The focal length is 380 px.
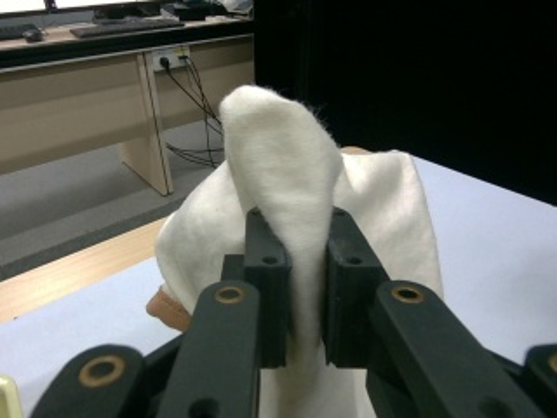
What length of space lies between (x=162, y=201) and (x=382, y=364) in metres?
1.876

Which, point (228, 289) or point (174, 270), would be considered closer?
point (228, 289)

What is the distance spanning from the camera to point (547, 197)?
0.990 metres

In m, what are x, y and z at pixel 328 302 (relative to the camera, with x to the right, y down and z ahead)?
(0.011, 0.021, 0.086)

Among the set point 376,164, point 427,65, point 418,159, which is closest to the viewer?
point 376,164

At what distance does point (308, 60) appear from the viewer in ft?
4.616

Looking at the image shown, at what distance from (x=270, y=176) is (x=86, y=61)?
5.174 ft

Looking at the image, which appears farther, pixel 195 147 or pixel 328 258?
pixel 195 147

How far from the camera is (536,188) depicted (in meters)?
1.001

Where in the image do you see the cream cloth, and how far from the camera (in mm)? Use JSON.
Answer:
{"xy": [279, 175], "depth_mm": 93}

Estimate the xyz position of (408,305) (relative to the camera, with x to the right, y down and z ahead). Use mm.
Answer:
(23, 17, 68)

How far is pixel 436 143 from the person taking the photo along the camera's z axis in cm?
118.3

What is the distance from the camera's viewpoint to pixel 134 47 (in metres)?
1.419

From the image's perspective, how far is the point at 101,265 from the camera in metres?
0.450

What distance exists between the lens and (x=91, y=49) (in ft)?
4.331

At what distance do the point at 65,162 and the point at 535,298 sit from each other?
2449 millimetres

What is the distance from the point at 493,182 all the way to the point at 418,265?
43.28 inches

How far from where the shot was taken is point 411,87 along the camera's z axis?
3.860 ft
